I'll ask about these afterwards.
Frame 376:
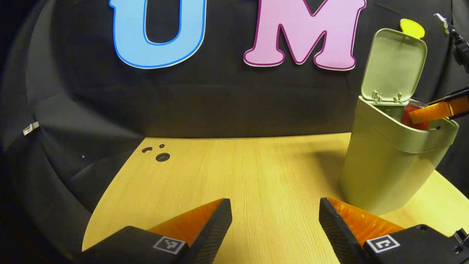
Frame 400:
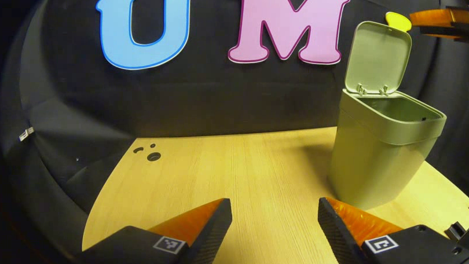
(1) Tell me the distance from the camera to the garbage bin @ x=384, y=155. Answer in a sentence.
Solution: The garbage bin @ x=384, y=155 has a depth from the camera of 0.246 m.
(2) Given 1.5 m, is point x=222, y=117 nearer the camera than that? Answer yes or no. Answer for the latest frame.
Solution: Yes
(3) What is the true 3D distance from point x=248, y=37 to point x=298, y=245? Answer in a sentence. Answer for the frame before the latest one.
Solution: The straight-line distance between point x=248, y=37 and point x=298, y=245 is 0.573 m.
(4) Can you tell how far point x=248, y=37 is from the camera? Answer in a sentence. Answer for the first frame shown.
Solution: From the lens, point x=248, y=37 is about 0.423 m away.
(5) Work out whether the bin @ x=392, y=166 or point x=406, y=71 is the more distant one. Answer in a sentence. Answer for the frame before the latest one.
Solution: Of the bin @ x=392, y=166 and point x=406, y=71, the more distant from the viewpoint is point x=406, y=71.
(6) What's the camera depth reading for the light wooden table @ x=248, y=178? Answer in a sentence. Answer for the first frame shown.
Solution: The light wooden table @ x=248, y=178 lies at roughly 0.510 m from the camera.
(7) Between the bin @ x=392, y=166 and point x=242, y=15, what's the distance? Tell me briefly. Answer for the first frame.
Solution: Straight-line distance, the bin @ x=392, y=166 to point x=242, y=15: 0.517 m.
